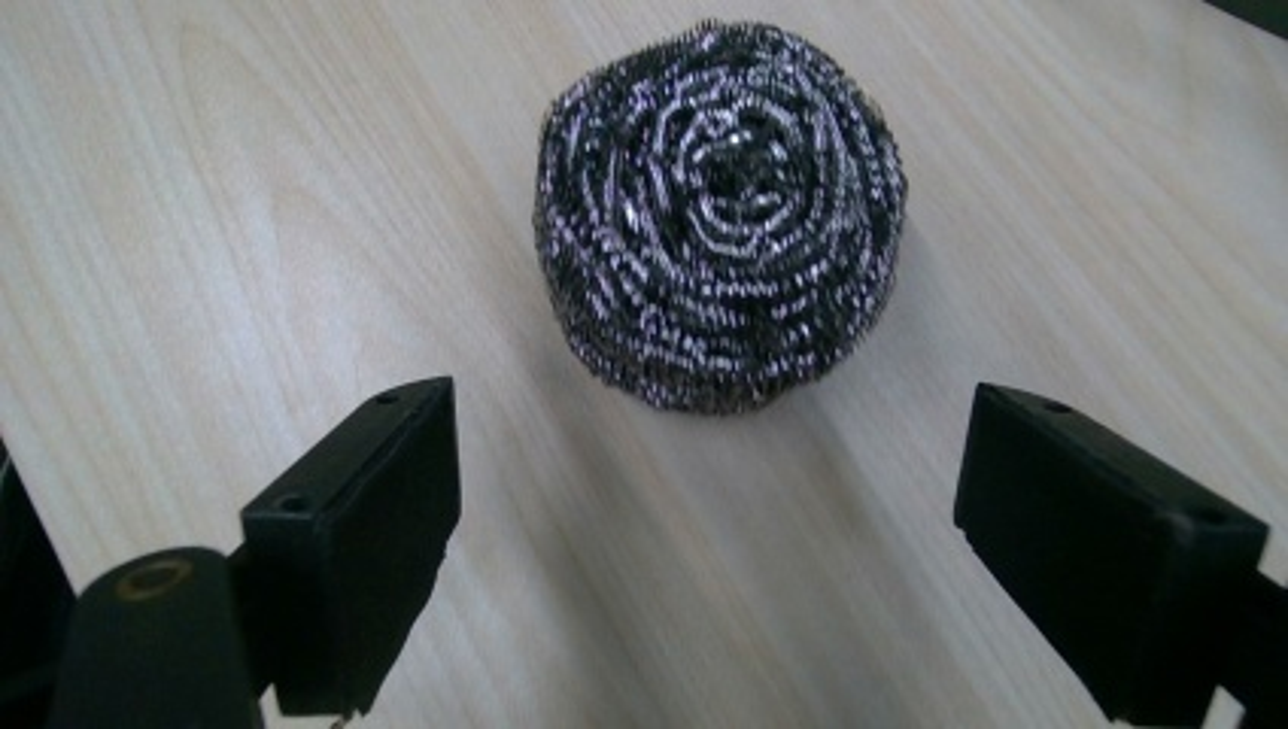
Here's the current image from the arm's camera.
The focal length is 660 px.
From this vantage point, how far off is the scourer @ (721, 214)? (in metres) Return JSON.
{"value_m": 0.093}
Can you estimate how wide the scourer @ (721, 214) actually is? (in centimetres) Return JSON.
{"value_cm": 5.6}
